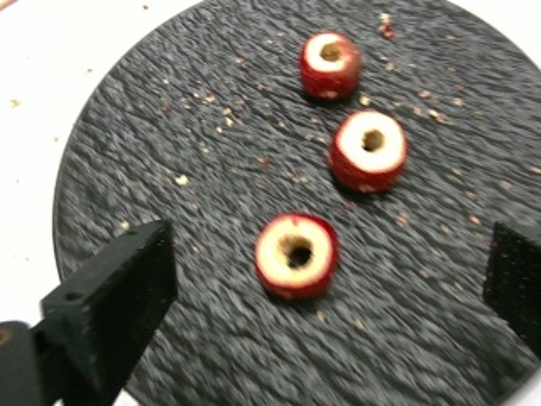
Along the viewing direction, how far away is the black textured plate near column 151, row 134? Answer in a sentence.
From where the picture was taken, the black textured plate near column 151, row 134 is about 17.0 cm away.
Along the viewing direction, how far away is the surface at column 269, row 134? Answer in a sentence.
From where the picture was taken, the surface at column 269, row 134 is about 16.8 cm away.
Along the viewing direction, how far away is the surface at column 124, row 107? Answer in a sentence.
From where the picture was taken, the surface at column 124, row 107 is about 17.3 cm away.
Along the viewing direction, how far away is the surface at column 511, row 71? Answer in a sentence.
From where the picture was taken, the surface at column 511, row 71 is about 15.1 cm away.
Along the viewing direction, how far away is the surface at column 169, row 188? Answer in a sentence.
From where the picture was taken, the surface at column 169, row 188 is about 16.1 cm away.
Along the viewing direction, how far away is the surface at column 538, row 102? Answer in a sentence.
From where the picture was taken, the surface at column 538, row 102 is about 14.4 cm away.
